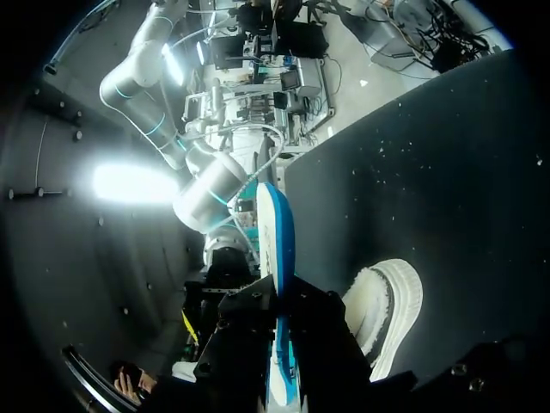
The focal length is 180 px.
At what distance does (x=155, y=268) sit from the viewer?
307.9 cm

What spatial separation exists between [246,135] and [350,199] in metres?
4.14

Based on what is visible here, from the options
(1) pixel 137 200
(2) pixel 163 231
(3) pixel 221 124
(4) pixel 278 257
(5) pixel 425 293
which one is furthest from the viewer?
(2) pixel 163 231

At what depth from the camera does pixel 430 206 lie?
121 millimetres

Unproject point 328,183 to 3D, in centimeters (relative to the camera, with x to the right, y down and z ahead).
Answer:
(8.5, -5.5, 32.9)

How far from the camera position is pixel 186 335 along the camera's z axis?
9.404 ft

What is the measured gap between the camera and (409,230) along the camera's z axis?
149 millimetres

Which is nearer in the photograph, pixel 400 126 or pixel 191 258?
pixel 400 126

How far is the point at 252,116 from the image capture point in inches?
132.62

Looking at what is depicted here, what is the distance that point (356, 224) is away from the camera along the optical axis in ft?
0.82

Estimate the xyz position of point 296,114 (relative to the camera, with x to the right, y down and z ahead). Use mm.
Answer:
(177, -1291, 2106)

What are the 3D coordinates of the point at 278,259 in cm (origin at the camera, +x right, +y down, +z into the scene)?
(-0.3, 2.5, 9.5)

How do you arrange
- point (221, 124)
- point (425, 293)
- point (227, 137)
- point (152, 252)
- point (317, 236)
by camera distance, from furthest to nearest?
point (152, 252), point (227, 137), point (221, 124), point (317, 236), point (425, 293)

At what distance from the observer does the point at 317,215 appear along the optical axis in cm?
40.9

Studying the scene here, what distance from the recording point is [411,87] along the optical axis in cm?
56.9

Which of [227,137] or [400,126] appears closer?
[400,126]

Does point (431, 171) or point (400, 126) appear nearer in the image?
point (431, 171)

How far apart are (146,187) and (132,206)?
1.577ft

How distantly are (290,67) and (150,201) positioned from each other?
3697 millimetres

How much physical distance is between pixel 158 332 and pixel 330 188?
4.05 metres

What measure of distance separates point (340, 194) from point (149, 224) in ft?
13.32

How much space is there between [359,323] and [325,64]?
2177mm

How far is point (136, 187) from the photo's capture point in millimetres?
2221
